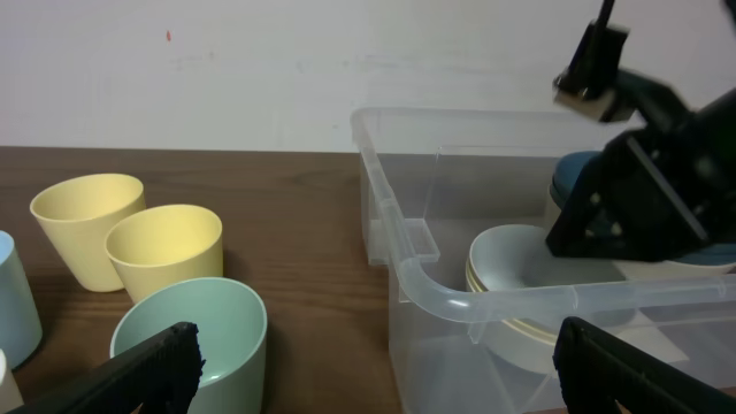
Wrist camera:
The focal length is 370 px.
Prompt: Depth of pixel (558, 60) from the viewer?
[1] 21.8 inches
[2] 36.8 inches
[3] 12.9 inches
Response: [1]

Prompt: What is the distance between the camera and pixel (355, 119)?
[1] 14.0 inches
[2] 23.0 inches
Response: [1]

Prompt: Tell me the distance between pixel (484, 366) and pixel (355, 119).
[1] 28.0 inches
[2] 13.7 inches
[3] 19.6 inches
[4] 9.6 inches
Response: [4]

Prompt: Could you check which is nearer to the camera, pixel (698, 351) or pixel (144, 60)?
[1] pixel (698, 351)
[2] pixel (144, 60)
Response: [1]

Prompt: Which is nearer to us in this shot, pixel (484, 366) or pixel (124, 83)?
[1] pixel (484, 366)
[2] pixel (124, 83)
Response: [1]

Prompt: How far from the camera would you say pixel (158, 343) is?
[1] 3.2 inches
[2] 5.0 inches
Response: [1]

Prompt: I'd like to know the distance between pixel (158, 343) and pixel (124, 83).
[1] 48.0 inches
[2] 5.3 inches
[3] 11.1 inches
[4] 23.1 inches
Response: [4]

